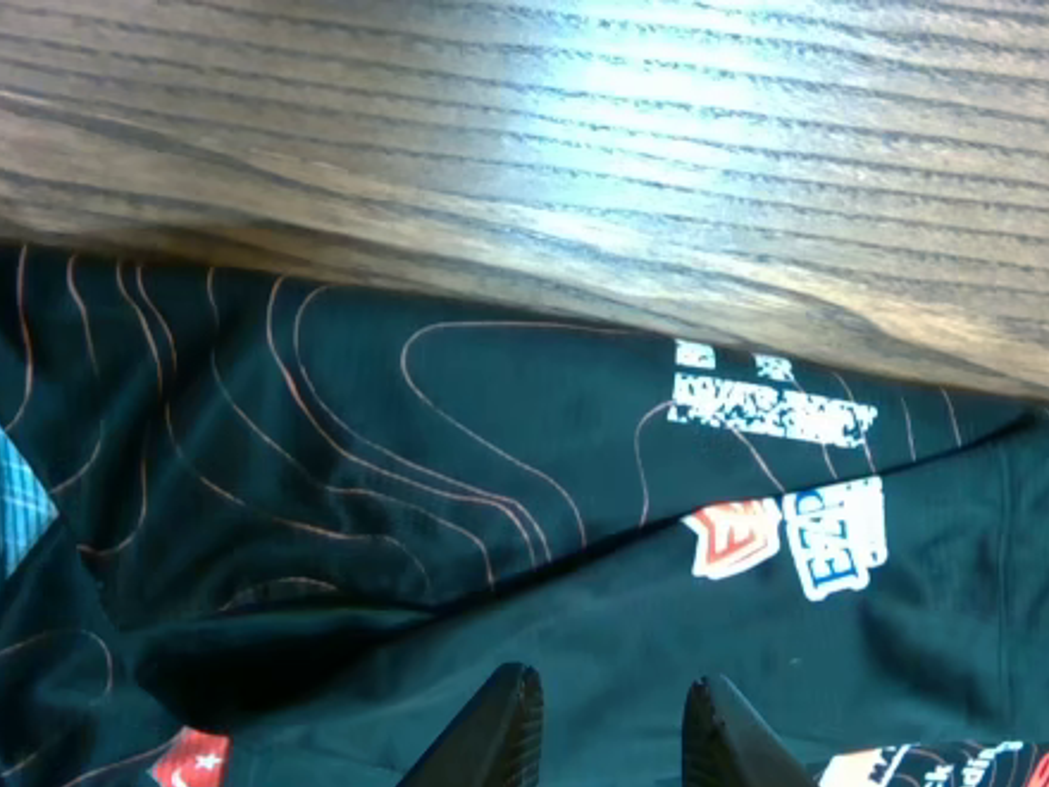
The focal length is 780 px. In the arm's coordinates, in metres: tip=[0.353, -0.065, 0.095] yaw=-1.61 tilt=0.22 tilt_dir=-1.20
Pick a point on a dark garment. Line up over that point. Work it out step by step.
Dark garment: at (394, 490)
Where the gripper would land: (537, 445)
Gap right in the picture ≈ -0.032 m
Gap up in the picture ≈ -0.010 m
Picture right, in the arm's axes = (cos(yaw), sin(yaw)) = (cos(-1.61), sin(-1.61)) = (-0.039, -0.999)
Picture up, in the arm's axes = (-sin(yaw), cos(yaw)) = (0.999, -0.039)
Move = gap right × picture right + gap up × picture up = -0.032 × (-0.039, -0.999) + (-0.010) × (0.999, -0.039) = (-0.009, 0.032) m
Target = tip + move = (0.353, -0.065) + (-0.009, 0.032) = (0.344, -0.033) m
Distance to move = √((-0.009)² + 0.032²) = 0.033 m
Lined up already (within 0.02 m)? 0.033 ≥ 0.02, so no
